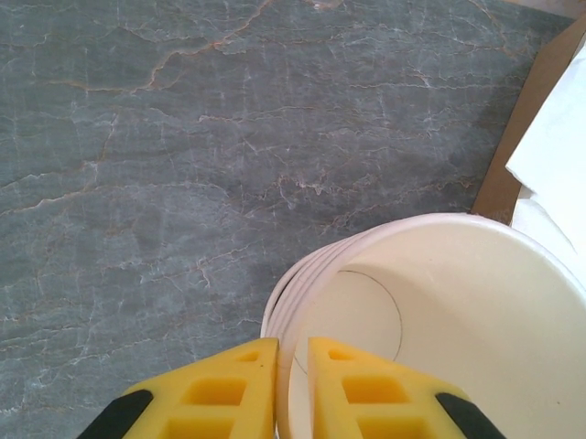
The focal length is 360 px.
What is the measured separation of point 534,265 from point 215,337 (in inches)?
8.53

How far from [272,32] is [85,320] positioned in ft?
0.894

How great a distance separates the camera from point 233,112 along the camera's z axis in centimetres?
29.2

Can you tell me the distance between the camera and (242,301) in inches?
10.60

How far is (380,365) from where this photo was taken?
2.89 inches

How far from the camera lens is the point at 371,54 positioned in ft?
1.020

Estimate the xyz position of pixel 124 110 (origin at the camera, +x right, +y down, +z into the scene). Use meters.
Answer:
(-0.130, -0.088, 0.284)

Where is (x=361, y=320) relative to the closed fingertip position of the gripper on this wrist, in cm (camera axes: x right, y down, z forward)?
(3.2, 1.0, 6.8)

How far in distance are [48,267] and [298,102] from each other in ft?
0.752

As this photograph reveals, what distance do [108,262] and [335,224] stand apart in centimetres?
17.4

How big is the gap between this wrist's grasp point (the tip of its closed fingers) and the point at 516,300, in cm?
7.4

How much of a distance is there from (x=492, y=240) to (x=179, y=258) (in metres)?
0.220

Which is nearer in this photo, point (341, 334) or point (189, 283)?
point (341, 334)

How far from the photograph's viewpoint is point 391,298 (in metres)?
0.160

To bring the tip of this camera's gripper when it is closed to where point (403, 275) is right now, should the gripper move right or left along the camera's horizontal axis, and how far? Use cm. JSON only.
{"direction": "right", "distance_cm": 4.5}

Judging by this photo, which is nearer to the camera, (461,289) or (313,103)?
(461,289)

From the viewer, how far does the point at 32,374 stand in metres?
0.249

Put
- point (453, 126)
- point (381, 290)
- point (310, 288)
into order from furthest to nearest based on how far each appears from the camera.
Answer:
point (453, 126) → point (381, 290) → point (310, 288)

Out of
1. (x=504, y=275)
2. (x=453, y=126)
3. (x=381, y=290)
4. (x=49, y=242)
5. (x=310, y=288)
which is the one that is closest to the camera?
(x=310, y=288)

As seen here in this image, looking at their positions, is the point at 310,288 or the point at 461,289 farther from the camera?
the point at 461,289

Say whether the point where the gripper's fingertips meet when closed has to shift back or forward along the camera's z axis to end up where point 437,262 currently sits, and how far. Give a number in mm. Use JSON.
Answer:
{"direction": "forward", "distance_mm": 31}

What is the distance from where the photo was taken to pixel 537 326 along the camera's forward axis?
4.28 inches

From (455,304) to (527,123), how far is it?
0.695 feet

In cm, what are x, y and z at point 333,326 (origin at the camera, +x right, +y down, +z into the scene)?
(2.0, 4.8, 16.3)

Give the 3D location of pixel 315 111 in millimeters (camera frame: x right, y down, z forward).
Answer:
(22, -91, 298)

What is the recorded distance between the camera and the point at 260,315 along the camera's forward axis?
0.268 m

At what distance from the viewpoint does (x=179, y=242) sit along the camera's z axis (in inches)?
10.70
